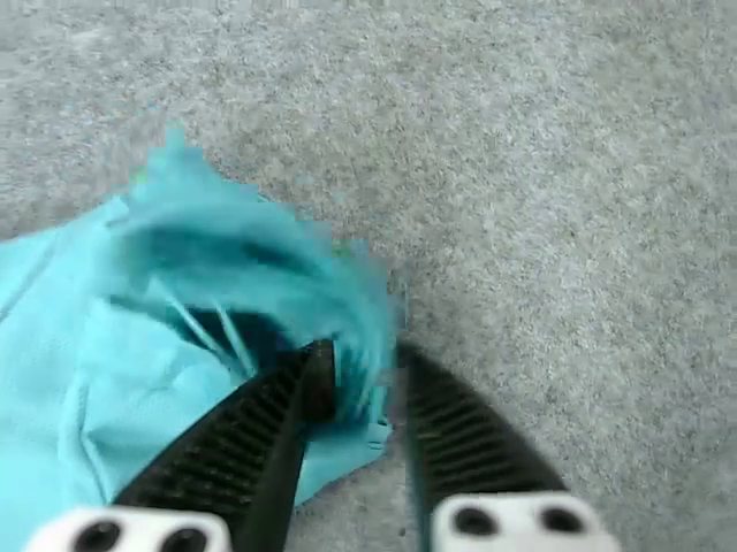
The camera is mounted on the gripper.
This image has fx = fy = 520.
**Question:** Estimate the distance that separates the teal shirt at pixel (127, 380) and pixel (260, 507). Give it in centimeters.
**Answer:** 9.5 centimeters.

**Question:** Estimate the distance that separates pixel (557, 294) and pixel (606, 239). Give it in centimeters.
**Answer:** 3.4 centimeters.

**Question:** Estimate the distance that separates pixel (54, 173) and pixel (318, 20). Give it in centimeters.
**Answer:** 12.9 centimeters.

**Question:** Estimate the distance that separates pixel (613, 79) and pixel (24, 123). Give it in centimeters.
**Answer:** 25.7 centimeters.

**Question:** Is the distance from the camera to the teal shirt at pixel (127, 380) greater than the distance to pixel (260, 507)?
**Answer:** Yep.

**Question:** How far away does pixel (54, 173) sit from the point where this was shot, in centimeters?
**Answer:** 20.8 centimeters.

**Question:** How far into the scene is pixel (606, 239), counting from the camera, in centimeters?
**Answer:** 22.7 centimeters.

